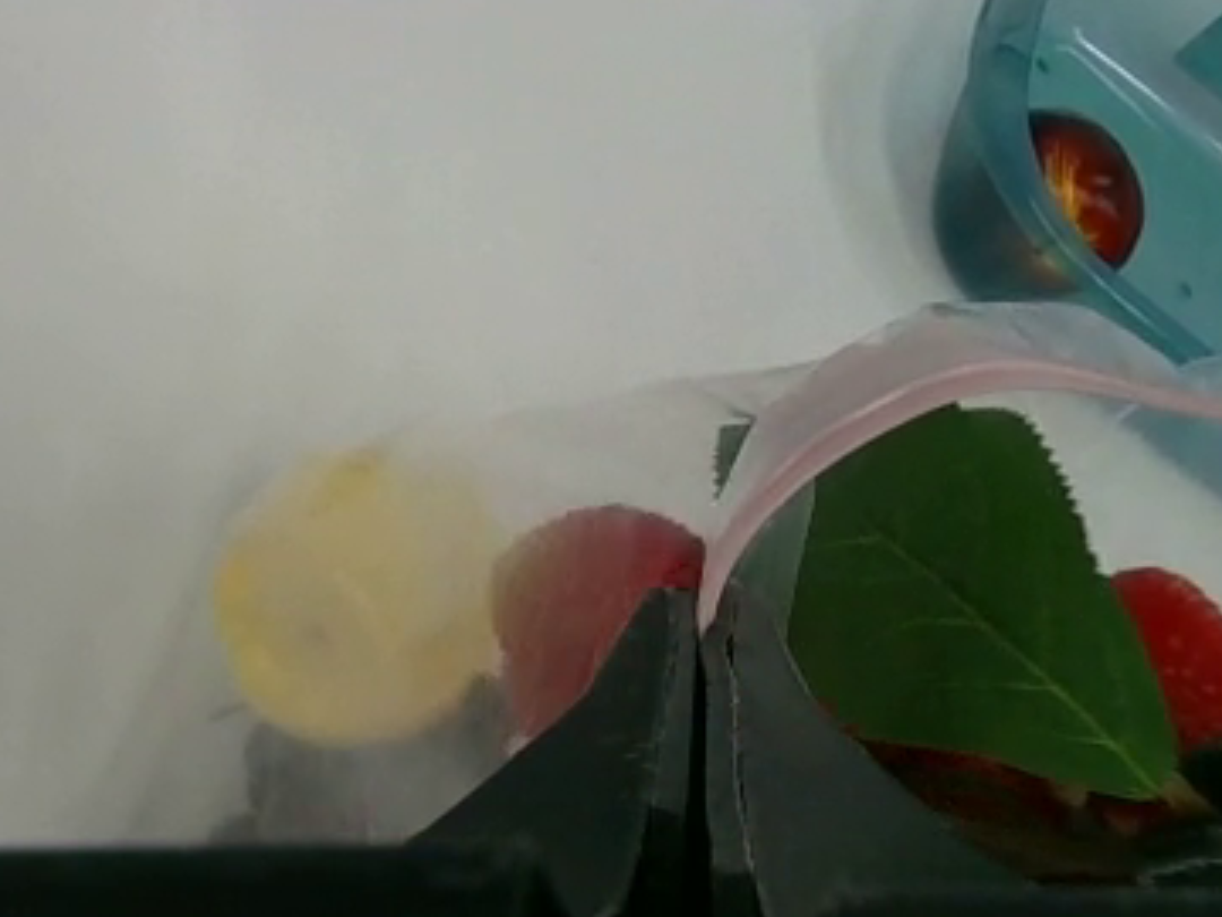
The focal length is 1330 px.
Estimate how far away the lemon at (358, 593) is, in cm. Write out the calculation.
Physical size ≈ 7.1 cm
Edges: (358, 453), (358, 742)
Size in the image = 742 − 453 = 289 px
Depth = focal length × physical size ÷ size in the image = 1330 × 7.1 ÷ 289 = 32.7 cm
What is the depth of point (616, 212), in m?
0.513
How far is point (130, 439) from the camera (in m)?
0.400
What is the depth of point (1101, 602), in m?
0.152
